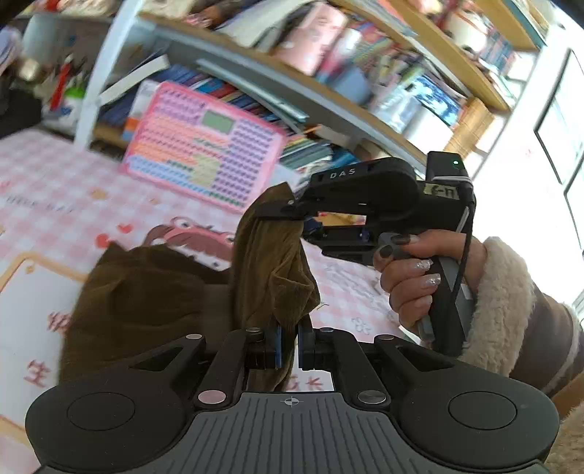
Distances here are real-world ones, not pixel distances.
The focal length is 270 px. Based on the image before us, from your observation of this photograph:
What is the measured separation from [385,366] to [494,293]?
13.8 cm

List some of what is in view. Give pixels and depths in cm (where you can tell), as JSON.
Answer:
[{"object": "bookshelf", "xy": [328, 73], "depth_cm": 47.1}, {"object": "brown garment", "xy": [153, 302]}]

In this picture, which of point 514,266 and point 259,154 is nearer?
point 514,266

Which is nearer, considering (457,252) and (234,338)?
(234,338)

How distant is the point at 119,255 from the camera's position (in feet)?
0.918

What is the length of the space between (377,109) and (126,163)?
1.703 ft

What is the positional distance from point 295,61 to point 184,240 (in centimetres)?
38.7

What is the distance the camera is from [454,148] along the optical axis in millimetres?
606

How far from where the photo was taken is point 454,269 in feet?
0.625

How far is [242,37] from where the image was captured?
1.225ft

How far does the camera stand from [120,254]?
11.12 inches

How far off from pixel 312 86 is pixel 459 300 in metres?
0.477

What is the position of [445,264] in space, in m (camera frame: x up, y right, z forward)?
(-0.012, 0.122, 0.194)

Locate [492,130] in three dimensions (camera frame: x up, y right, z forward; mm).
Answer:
(329, 551, 547)

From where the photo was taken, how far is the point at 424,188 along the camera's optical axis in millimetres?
198

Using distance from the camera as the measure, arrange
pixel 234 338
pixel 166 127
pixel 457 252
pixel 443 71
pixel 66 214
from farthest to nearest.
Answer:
1. pixel 443 71
2. pixel 166 127
3. pixel 66 214
4. pixel 457 252
5. pixel 234 338

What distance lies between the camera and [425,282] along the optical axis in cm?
19.1

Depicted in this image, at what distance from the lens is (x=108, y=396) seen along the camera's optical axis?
50 mm
